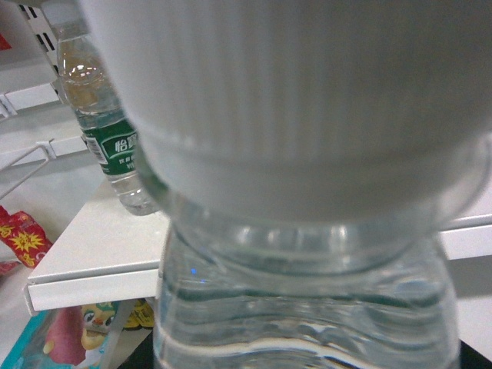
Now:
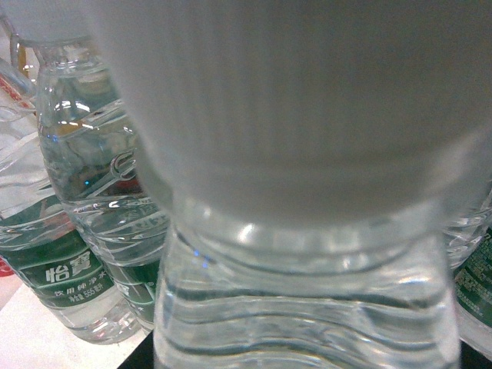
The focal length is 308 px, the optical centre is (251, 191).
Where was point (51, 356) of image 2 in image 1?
[114, 225]
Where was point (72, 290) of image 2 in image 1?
[129, 157]
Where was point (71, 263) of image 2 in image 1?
[128, 137]
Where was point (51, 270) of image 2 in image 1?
[119, 140]
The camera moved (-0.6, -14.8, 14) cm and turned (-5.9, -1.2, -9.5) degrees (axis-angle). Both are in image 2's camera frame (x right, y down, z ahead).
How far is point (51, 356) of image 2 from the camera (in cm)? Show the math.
Match in image 1: (114, 225)
Lens distortion: small
Without the rotation = (114, 225) rotated by (5.9, 1.2, 9.5) degrees = (121, 171)
Disparity in y = 171 − 356 = -185 px
Pixels from centre = 171 − 191 = -20 px
Depth = (focal length × move down − pixels from centre × move ahead) ÷ disparity = (308 × (-14.8) − (-20) × 14) ÷ (-185) = (-4558.4 − (-280)) ÷ (-185) = -4278.4 ÷ (-185) = 23.1 cm
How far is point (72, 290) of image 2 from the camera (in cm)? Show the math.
Match in image 1: (129, 157)
Lens distortion: small
Without the rotation = (129, 157) rotated by (5.9, 1.2, 9.5) degrees = (144, 105)
Disparity in y = 105 − 290 = -185 px
Pixels from centre = 105 − 191 = -86 px
Depth = (focal length × move down − pixels from centre × move ahead) ÷ disparity = (308 × (-14.8) − (-86) × 14) ÷ (-185) = (-4558.4 − (-1204)) ÷ (-185) = -3354.4 ÷ (-185) = 18.1 cm
